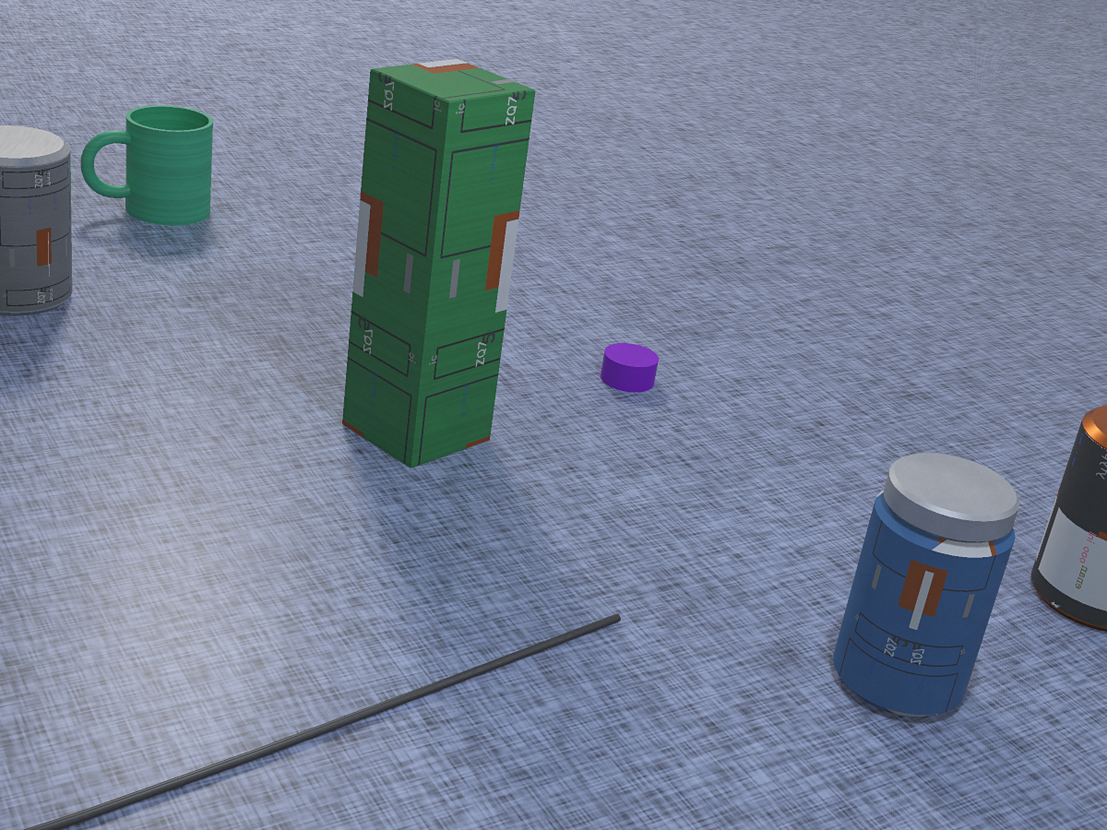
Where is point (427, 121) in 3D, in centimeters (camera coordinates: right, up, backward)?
(-6.8, 15.8, -80.6)

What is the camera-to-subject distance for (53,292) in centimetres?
100.8

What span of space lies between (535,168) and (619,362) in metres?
0.463

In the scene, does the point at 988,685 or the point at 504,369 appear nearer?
the point at 988,685

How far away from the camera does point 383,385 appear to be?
0.891 metres

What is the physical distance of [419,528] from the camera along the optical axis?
835 mm

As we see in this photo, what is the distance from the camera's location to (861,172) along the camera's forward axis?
61.59 inches

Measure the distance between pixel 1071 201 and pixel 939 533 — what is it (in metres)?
0.995

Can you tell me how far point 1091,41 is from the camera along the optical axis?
238.8 cm

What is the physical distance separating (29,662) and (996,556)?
0.449m

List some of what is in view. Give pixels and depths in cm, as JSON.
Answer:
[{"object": "cap", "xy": [629, 367], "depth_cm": 101.7}, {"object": "jar", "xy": [925, 584], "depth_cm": 70.2}]

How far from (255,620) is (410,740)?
113 millimetres

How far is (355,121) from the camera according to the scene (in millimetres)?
1487

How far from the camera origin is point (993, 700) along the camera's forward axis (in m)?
0.764

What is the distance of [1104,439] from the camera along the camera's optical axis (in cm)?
80.2

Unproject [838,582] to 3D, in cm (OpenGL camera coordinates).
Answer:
(16.0, -9.4, -84.4)

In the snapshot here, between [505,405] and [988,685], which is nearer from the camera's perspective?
[988,685]
